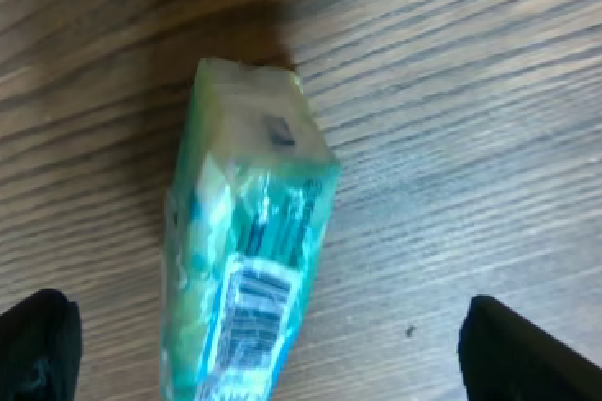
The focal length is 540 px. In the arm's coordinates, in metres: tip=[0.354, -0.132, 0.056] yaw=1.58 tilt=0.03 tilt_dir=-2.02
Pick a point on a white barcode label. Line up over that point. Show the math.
White barcode label: pixel (261, 283)
Where the gripper would land: (262, 283)
Gap right in the picture ≈ 0.000 m
Gap up in the picture ≈ 0.000 m
Picture right, in the arm's axes = (cos(yaw), sin(yaw)) = (cos(1.58), sin(1.58)) = (-0.009, 1.000)
Picture up, in the arm's axes = (-sin(yaw), cos(yaw)) = (-1.000, -0.009)
Move = gap right × picture right + gap up × picture up = 0.000 × (-0.009, 1.000) + 0.000 × (-1.000, -0.009) = (0.000, 0.000) m
Target = tip + move = (0.354, -0.132) + (0.000, 0.000) = (0.354, -0.132) m
Distance to move = √(0.000² + 0.000²) = 0.000 m
Lined up already (within 0.02 m)? 0.000 < 0.02, so yes
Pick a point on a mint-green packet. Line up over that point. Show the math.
Mint-green packet: pixel (258, 168)
Where the gripper would land: (262, 283)
Gap right in the picture ≈ -0.001 m
Gap up in the picture ≈ 0.025 m
Picture right, in the arm's axes = (cos(yaw), sin(yaw)) = (cos(1.58), sin(1.58)) = (-0.009, 1.000)
Picture up, in the arm's axes = (-sin(yaw), cos(yaw)) = (-1.000, -0.009)
Move = gap right × picture right + gap up × picture up = -0.001 × (-0.009, 1.000) + 0.025 × (-1.000, -0.009) = (-0.025, -0.001) m
Target = tip + move = (0.354, -0.132) + (-0.025, -0.001) = (0.329, -0.133) m
Distance to move = √((-0.025)² + (-0.001)²) = 0.025 m
Lined up already (within 0.02 m)? 0.025 ≥ 0.02, so no
